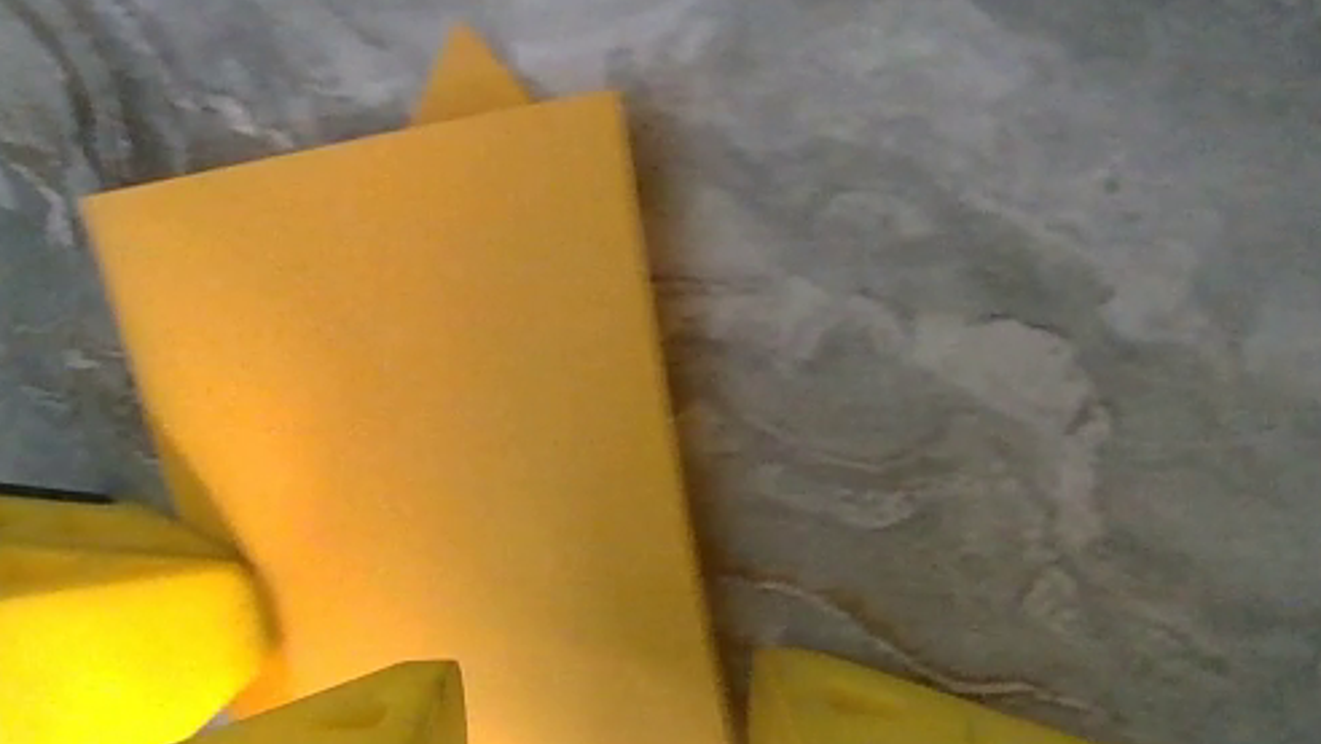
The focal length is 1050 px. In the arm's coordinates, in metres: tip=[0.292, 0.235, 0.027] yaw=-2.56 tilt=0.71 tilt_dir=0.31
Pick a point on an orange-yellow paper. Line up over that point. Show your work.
Orange-yellow paper: at (393, 339)
Where the gripper would land: (666, 659)
Offset right in the image ~ -0.032 m
Offset up in the image ~ 0.027 m
Image right, in the arm's axes = (cos(yaw), sin(yaw)) = (cos(-2.56), sin(-2.56)) = (-0.836, -0.549)
Image up, in the arm's axes = (-sin(yaw), cos(yaw)) = (0.549, -0.836)
Move = offset right * image right + offset up * image up = -0.032 * (-0.836, -0.549) + 0.027 * (0.549, -0.836) = (0.042, -0.005) m
Target = tip + move = (0.292, 0.235) + (0.042, -0.005) = (0.334, 0.230) m
Length of the move = sqrt(0.042**2 + (-0.005)**2) = 0.042 m
Already lined up (within 0.02 m)? 0.042 >= 0.02, so no
